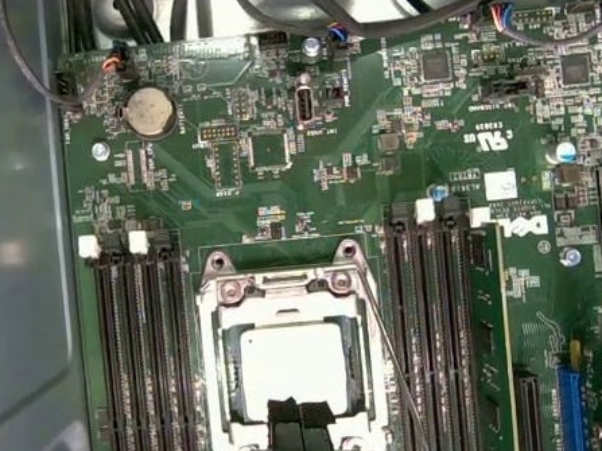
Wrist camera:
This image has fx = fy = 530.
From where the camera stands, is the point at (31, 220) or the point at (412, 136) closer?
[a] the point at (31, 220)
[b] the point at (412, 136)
a
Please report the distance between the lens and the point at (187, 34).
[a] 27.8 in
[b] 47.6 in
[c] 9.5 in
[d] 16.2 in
c
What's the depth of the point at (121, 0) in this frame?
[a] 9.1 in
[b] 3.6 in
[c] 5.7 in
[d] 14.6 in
a
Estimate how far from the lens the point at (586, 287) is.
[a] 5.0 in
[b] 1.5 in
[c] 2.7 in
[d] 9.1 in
d
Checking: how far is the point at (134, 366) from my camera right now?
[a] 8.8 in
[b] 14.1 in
a
